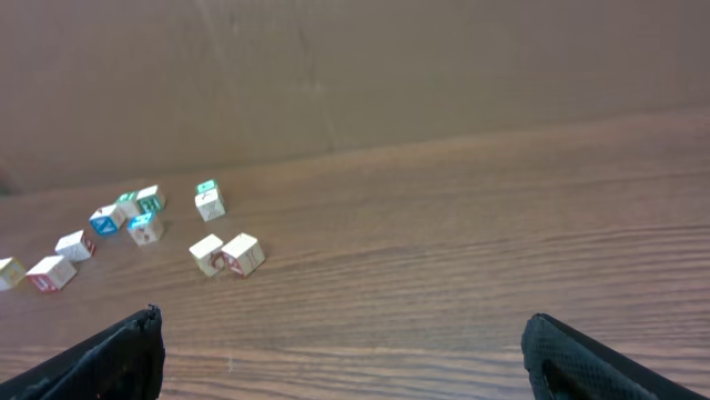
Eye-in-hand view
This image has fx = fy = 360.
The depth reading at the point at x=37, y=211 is 67.6 cm.
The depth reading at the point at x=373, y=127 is 57.5 cm.
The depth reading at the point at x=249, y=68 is 55.5 cm.
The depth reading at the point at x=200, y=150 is 66.5 cm.
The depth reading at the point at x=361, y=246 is 39.1 cm.
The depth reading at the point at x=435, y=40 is 48.7 cm.
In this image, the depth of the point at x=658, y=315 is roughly 25.6 cm.
